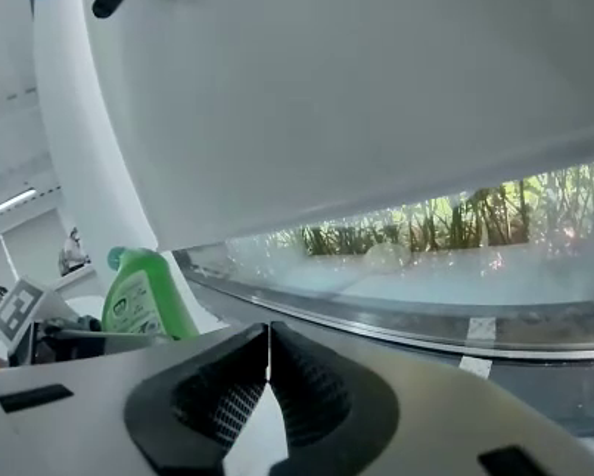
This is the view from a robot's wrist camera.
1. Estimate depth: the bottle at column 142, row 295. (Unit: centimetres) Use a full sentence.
The camera sees the bottle at column 142, row 295 at a depth of 17.3 cm.
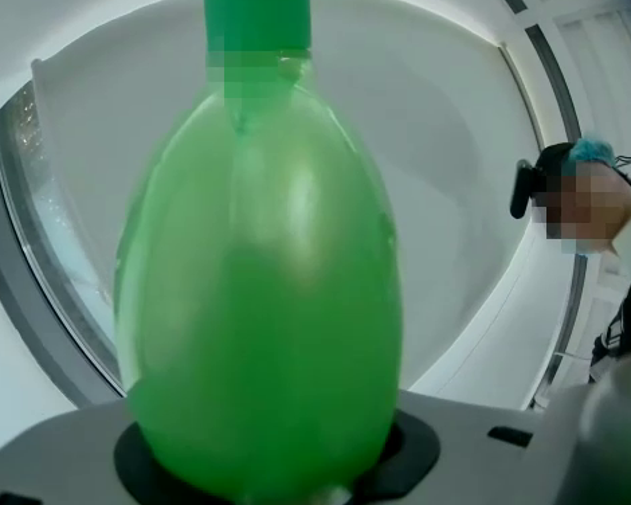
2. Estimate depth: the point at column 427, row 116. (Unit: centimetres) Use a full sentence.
The camera sees the point at column 427, row 116 at a depth of 34.2 cm.
